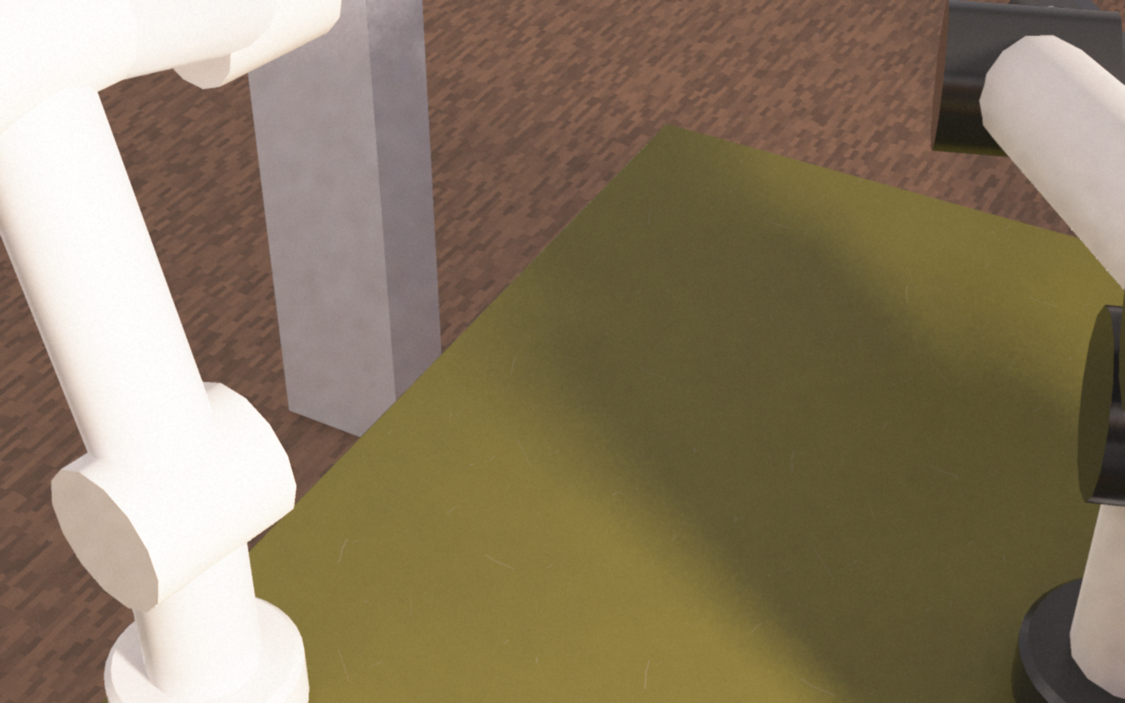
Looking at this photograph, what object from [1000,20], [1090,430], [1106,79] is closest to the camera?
[1090,430]

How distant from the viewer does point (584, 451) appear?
108.6 centimetres

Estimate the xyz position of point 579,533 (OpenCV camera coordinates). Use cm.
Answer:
(1.0, 10.2, 103.1)

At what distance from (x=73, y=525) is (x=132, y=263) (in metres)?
0.136

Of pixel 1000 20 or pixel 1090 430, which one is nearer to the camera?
pixel 1090 430

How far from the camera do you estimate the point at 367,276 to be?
207.5 cm

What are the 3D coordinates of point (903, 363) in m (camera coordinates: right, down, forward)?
(0.212, 0.007, 1.150)

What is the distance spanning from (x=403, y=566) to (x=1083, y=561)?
372 mm

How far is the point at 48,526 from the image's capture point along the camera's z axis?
2125 millimetres

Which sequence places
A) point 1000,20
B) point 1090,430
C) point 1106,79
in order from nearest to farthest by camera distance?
point 1090,430, point 1106,79, point 1000,20

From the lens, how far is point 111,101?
2881 millimetres

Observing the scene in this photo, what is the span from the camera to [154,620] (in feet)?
2.818

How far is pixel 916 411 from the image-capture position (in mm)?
1113

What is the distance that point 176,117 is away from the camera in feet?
9.327

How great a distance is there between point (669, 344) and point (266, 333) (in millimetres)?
1326

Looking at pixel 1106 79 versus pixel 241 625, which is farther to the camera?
pixel 1106 79

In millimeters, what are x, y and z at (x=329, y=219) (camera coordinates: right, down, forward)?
(-260, -147, 2055)

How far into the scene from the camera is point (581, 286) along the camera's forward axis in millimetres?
1215

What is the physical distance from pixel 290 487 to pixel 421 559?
182mm

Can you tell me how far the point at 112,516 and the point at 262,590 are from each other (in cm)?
20.6

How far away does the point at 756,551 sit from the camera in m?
1.019

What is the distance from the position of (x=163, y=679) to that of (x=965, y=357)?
54.1 cm
